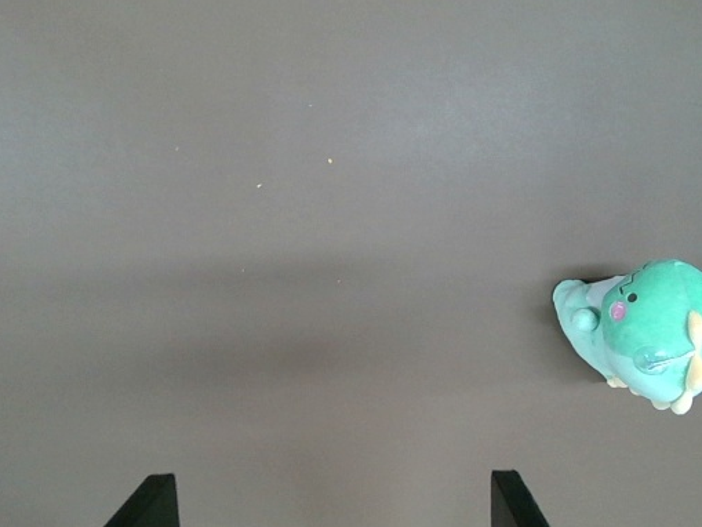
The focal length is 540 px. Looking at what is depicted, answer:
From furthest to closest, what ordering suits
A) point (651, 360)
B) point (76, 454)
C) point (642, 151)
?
point (76, 454) > point (642, 151) > point (651, 360)

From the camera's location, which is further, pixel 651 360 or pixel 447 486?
pixel 447 486

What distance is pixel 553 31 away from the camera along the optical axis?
0.553m

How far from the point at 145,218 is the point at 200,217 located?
0.064 meters

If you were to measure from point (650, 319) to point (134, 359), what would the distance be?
21.74 inches

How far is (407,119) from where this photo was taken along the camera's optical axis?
57.7 centimetres

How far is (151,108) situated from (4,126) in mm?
167

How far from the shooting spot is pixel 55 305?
636 millimetres

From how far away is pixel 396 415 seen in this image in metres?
0.629

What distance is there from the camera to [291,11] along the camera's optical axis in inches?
22.41

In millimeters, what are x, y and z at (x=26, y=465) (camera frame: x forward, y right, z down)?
(672, -409, 256)

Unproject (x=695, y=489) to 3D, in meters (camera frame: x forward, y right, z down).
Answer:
(0.618, 0.420, 0.275)

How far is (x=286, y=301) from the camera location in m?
0.617

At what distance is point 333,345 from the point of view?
2.037 ft

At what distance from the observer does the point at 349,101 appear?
57.9 centimetres

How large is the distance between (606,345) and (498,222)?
17.7 cm

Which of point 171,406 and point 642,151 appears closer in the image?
point 642,151

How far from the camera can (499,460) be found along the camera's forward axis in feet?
2.064

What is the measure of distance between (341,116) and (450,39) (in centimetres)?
13.8

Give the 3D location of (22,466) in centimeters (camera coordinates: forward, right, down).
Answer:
(67.2, -41.5, 25.8)

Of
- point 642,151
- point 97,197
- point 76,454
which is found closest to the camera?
point 642,151

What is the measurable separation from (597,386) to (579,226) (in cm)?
19.0

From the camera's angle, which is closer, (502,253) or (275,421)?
(502,253)
